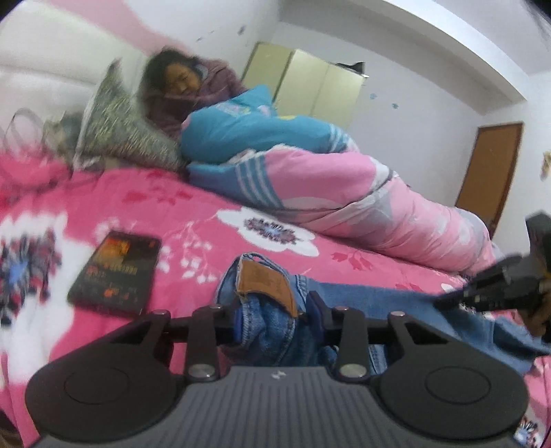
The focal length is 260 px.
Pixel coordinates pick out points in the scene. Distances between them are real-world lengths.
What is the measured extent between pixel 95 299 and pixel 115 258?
7.7cm

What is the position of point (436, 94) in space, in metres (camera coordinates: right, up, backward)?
(1.873, 1.663, -2.251)

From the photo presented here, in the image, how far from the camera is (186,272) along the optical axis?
294 mm

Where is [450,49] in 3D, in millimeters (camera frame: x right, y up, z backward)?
(2027, 2172, -1871)

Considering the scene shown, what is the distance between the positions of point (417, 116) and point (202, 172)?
271.4 cm

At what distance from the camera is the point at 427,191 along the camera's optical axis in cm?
256.7

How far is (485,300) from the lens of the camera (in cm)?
22.6

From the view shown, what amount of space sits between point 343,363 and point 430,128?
3151mm

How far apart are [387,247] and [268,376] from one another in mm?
755

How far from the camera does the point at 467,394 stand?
41 millimetres

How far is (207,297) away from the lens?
0.256m

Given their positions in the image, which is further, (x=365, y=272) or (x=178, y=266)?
(x=365, y=272)

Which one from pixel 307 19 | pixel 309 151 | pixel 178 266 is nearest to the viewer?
pixel 178 266

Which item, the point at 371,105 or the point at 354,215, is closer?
the point at 354,215

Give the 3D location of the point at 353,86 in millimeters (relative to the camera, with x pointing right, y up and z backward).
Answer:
(701, 1371, -2000)

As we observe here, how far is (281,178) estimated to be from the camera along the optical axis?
2.080 ft

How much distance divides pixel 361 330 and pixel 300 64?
244.5 cm

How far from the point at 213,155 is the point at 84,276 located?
56.4 centimetres

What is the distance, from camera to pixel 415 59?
216.4 centimetres

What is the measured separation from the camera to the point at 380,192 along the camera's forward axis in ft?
2.262

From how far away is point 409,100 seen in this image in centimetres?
232.7

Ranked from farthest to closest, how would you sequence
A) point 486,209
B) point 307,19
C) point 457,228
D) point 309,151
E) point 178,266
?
1. point 307,19
2. point 486,209
3. point 457,228
4. point 309,151
5. point 178,266
